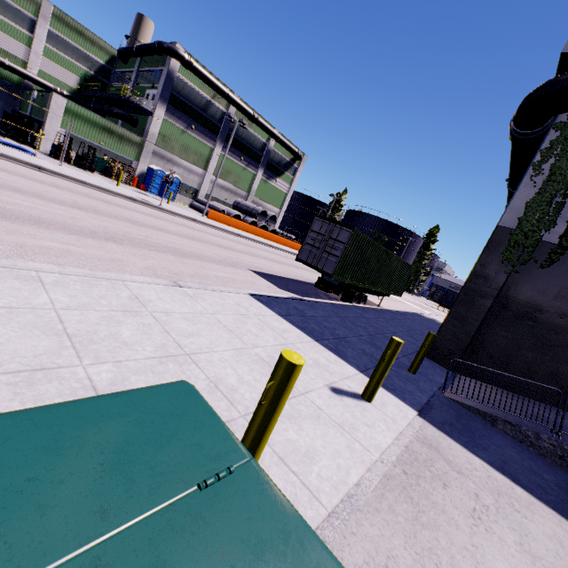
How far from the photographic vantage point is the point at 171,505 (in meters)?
1.00

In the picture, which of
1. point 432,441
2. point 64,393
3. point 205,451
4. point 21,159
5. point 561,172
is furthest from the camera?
point 21,159

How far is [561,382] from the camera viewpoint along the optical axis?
8.25m

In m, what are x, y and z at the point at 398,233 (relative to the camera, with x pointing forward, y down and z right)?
(58.16, -10.27, 23.35)

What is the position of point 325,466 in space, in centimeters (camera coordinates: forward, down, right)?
(301, 193, 44)

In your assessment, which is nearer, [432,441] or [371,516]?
[371,516]

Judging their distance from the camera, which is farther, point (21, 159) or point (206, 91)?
point (206, 91)

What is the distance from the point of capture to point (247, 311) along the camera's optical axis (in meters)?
6.70

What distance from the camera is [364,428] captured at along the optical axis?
4023 mm

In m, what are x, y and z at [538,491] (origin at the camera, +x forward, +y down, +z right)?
(4.44, 3.24, 3.98)

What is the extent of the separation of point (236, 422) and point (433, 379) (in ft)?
21.8

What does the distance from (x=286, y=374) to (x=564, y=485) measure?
20.8 feet

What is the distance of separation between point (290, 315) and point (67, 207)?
920 centimetres

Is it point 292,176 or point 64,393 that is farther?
point 292,176

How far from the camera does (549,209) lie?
8320 millimetres

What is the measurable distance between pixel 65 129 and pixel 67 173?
1313 cm

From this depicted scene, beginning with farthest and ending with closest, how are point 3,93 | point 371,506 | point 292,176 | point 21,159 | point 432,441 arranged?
point 292,176
point 3,93
point 21,159
point 432,441
point 371,506

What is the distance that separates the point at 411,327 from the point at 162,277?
13.0m

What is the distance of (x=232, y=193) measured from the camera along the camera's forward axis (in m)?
41.2

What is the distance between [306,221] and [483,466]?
69.8 m

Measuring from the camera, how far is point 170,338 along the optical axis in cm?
417

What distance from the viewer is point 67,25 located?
111 feet

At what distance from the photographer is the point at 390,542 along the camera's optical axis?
252 centimetres
